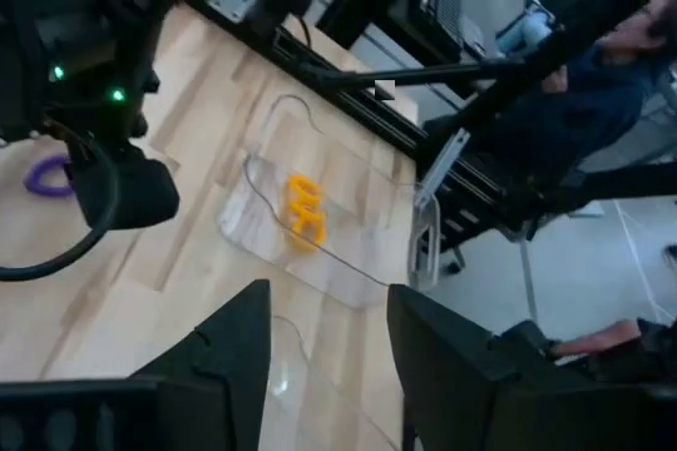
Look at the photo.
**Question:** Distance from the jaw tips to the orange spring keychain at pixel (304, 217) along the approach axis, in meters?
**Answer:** About 0.412 meters along the axis.

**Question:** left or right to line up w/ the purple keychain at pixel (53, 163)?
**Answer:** That's left.

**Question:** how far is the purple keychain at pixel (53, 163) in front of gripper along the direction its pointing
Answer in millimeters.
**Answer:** Approximately 296 millimeters.

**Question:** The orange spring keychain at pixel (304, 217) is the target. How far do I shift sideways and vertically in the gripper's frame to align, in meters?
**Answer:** It's 0.004 meters left and 0.112 meters down.

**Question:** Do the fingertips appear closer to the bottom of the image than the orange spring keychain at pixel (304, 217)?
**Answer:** Yes.

